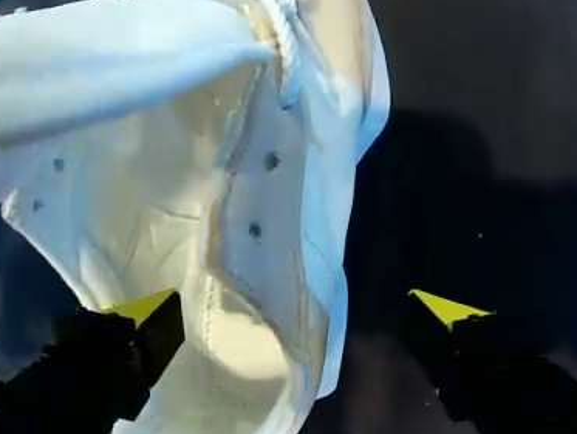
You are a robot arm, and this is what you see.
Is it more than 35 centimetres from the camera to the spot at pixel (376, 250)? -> no
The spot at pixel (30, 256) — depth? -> 24.4 centimetres
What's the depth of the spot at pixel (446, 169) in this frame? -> 14.8 centimetres
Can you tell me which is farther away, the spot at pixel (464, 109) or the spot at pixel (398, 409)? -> the spot at pixel (398, 409)
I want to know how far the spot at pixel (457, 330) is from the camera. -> 7.6 centimetres
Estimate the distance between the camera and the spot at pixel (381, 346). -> 16.8 centimetres
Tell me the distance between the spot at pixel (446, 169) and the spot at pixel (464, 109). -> 3.3 centimetres
